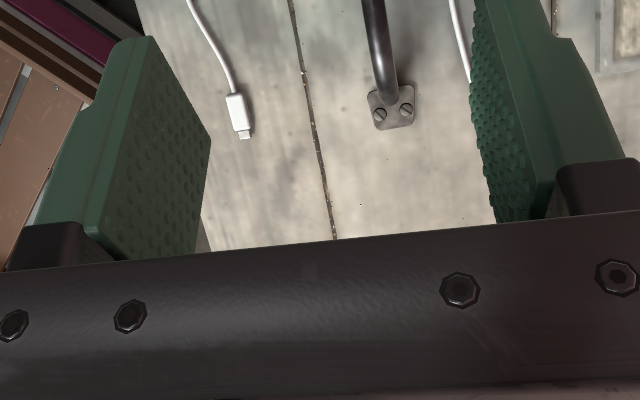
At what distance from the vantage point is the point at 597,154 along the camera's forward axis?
77 mm

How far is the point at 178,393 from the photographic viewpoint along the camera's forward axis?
62mm

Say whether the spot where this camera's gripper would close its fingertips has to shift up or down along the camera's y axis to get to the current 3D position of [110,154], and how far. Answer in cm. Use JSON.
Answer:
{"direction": "down", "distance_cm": 2.3}

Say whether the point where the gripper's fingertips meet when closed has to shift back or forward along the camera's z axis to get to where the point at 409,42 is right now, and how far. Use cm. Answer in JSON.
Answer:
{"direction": "forward", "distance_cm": 15.3}

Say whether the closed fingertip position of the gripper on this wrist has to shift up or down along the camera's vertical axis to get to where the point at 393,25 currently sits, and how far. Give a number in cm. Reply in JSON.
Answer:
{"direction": "up", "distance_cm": 6.2}

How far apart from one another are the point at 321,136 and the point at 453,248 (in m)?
0.25

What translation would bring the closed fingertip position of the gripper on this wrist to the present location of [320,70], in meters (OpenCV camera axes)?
(0.000, -0.041, 0.164)

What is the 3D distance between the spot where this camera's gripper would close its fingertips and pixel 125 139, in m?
0.05

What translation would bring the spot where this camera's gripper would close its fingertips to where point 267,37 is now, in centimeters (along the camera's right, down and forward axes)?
(-3.0, -5.8, 15.9)

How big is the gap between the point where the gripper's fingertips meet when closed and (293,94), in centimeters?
17.5

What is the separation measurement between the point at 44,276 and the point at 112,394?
0.91 inches

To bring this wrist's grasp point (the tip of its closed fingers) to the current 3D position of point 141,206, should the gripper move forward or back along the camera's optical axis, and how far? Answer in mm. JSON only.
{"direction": "back", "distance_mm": 24}

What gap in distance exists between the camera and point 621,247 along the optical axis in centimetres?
6.2

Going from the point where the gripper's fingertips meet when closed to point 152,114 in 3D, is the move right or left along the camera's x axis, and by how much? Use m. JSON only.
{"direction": "left", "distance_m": 0.037}

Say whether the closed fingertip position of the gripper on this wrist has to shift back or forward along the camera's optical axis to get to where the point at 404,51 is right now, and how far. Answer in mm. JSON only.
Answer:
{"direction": "forward", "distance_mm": 155}

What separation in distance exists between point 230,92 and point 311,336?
25.7cm

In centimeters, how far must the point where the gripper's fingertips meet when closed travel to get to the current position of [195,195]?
4.4

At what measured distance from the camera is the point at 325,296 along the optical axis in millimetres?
66

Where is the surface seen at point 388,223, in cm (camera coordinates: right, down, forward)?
(4.3, 1.5, 32.9)

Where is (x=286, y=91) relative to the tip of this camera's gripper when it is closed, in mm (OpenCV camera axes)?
(-20, -31, 171)
